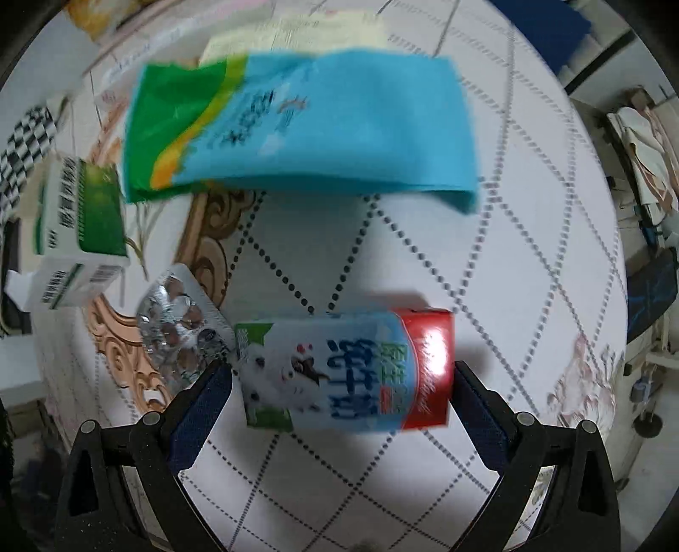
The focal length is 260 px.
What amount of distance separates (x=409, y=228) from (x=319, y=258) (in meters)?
0.04

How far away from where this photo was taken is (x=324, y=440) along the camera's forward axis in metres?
0.11

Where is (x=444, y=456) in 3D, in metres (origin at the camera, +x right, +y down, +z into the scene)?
(0.055, 0.085, 0.105)

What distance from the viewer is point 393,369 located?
8.1 cm

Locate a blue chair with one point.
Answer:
[547,21]

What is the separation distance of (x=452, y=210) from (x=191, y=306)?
0.13 m

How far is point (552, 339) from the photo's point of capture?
0.10 meters

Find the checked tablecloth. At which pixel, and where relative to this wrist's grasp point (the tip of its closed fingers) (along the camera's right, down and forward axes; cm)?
[487,237], offset (6.7, -5.9, -2.7)

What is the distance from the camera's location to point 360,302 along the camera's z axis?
109 mm

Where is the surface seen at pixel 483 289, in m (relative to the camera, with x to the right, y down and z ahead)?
(0.065, 0.001, 0.103)

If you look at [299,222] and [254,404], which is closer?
[254,404]

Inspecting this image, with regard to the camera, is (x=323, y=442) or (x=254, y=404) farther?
(x=323, y=442)

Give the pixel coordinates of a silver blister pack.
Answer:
[178,327]

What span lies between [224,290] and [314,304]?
44mm

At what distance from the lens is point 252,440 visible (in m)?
0.12

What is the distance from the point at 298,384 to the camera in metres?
0.09

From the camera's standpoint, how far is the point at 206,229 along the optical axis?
0.12 meters

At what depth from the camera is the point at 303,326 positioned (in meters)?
0.09

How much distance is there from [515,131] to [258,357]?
16.7cm
